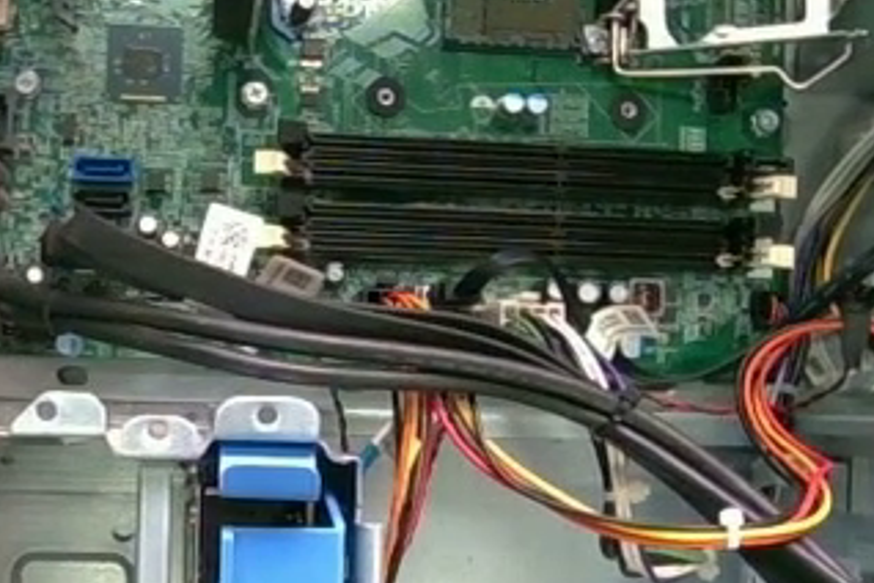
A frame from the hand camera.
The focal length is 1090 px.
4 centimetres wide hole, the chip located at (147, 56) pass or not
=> Yes.
